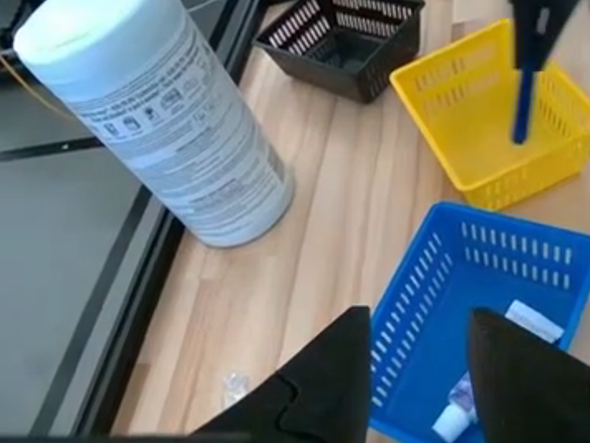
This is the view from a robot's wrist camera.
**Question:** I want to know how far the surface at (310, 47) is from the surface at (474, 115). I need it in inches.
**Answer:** 9.2 in

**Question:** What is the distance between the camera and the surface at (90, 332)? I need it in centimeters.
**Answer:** 171.5 cm

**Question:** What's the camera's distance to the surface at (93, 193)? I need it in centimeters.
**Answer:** 214.6 cm

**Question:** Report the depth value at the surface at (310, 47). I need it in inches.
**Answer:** 24.3 in

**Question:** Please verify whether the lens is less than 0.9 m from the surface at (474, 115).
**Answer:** yes

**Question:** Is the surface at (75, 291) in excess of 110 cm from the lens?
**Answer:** yes

